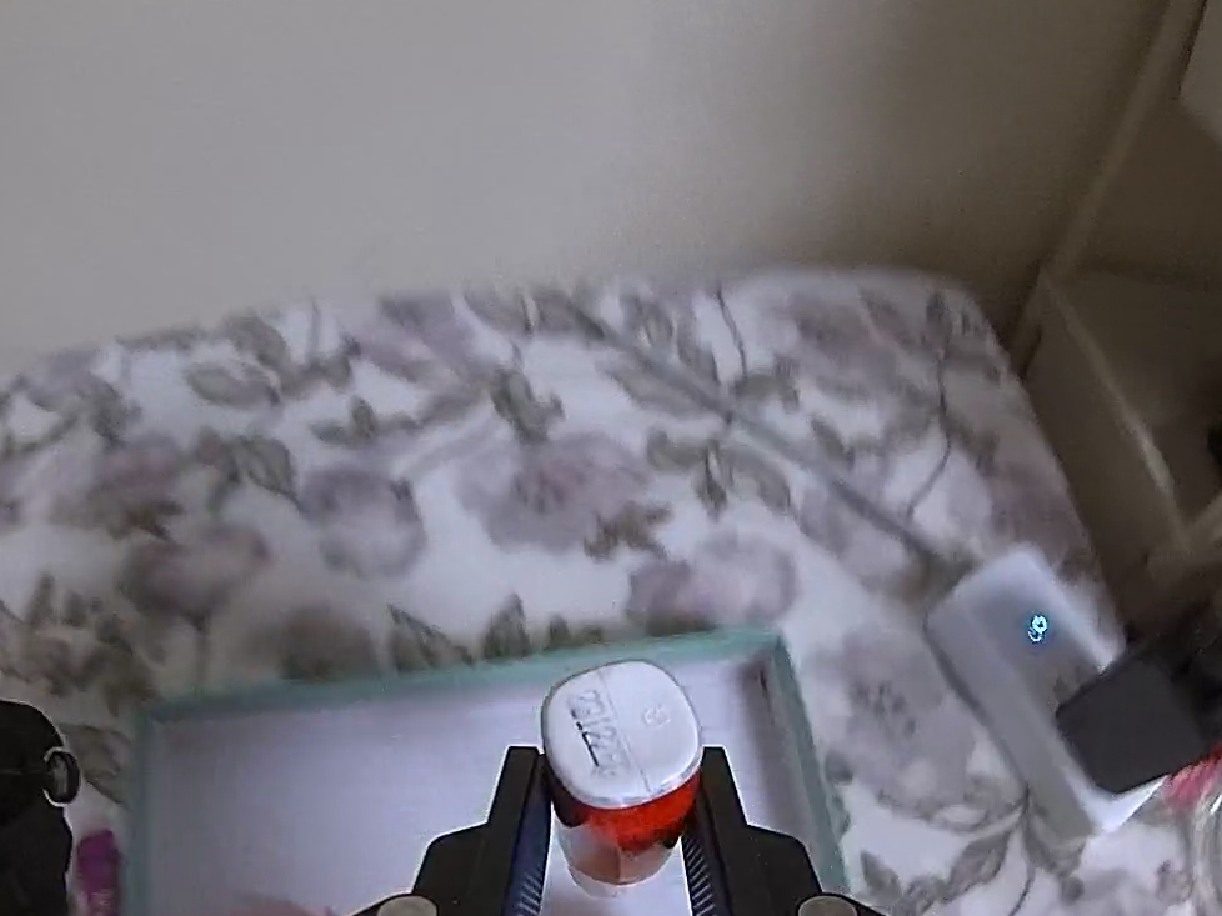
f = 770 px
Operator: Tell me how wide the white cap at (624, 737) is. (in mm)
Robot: The white cap at (624, 737): about 21mm.
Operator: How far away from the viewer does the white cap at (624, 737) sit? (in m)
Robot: The camera is 0.103m from the white cap at (624, 737).
